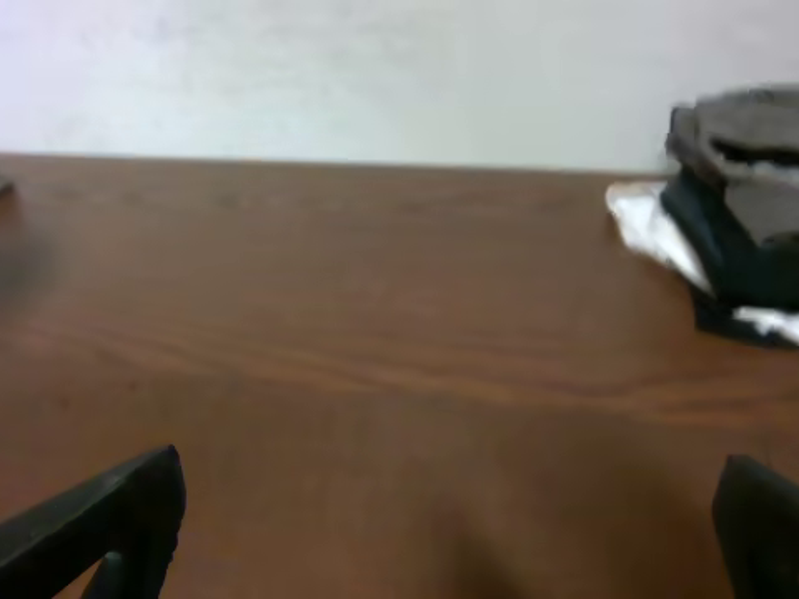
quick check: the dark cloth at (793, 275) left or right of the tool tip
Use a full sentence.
Relative to the end effector, the dark cloth at (793, 275) falls on the right.
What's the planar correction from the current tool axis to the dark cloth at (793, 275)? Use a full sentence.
The sideways and vertical offset from the gripper's axis to the dark cloth at (793, 275) is 0.20 m to the right and 0.05 m down.
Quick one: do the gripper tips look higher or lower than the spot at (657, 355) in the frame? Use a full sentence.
The gripper tips are lower in the frame.
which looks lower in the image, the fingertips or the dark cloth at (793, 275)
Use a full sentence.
The fingertips are lower in the image.
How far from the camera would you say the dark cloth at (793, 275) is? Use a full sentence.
The dark cloth at (793, 275) lies at roughly 0.32 m from the camera.
